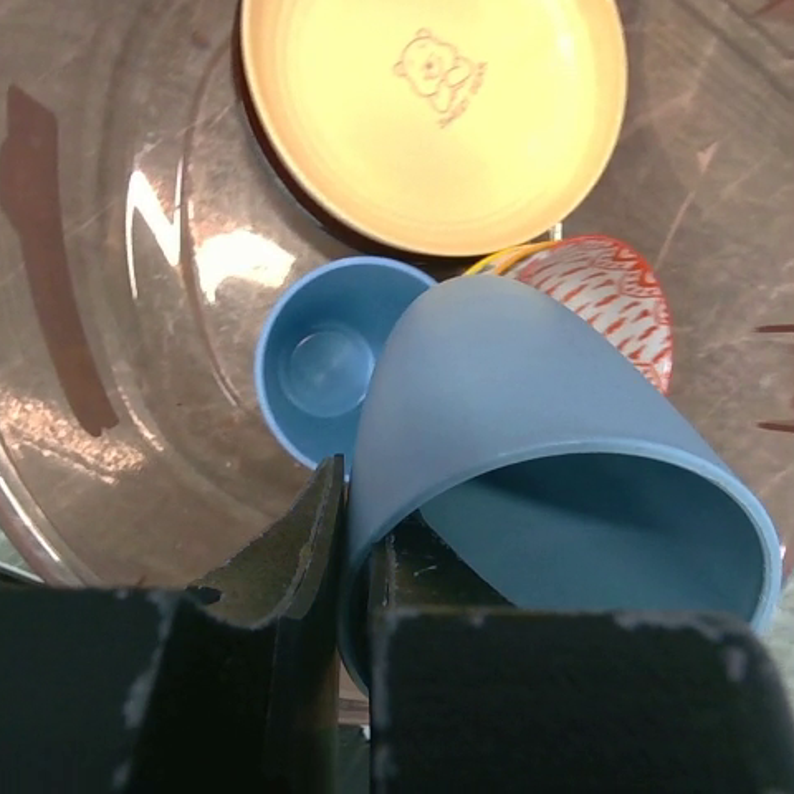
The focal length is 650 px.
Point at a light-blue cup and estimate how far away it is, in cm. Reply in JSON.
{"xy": [326, 330], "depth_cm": 35.9}
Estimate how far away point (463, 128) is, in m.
0.346
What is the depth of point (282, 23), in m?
0.312
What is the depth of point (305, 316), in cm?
32.7
